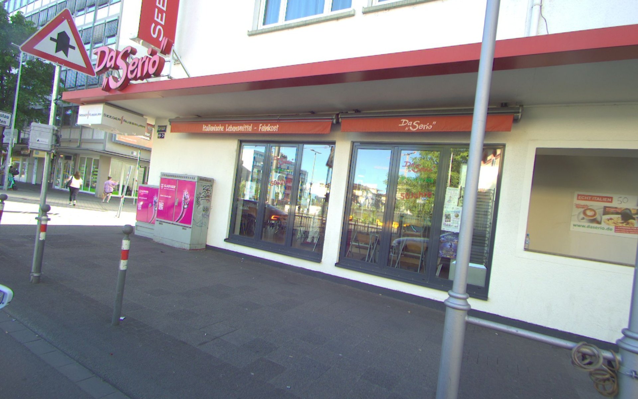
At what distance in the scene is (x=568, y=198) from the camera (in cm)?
637

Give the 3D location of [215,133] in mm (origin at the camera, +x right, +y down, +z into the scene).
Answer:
(-2499, -1707, 7800)

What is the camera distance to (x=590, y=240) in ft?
20.1

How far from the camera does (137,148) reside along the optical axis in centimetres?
2636

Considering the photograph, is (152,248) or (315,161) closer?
(152,248)

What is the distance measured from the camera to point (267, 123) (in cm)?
700

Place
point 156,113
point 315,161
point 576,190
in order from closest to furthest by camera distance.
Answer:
1. point 576,190
2. point 156,113
3. point 315,161

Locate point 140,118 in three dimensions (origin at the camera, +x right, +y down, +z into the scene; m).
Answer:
(-5.11, -2.45, 9.32)

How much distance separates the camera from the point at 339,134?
655cm

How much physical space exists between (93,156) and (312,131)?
25534mm

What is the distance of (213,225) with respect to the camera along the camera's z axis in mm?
8145

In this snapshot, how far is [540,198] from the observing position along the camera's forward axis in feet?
21.6

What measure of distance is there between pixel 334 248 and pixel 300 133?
7.50 feet

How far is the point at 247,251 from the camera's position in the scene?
7.57 m

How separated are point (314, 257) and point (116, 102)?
6.42 metres

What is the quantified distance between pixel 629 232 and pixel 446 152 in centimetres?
368

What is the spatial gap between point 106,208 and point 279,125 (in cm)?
1587

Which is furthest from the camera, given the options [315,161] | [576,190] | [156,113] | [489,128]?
[315,161]

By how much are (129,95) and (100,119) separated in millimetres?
1658

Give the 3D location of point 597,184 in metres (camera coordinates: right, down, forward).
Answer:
(5.21, -0.43, 6.16)

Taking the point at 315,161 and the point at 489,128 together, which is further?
the point at 315,161

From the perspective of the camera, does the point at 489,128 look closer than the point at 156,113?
Yes

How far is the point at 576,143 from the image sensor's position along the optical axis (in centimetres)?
471
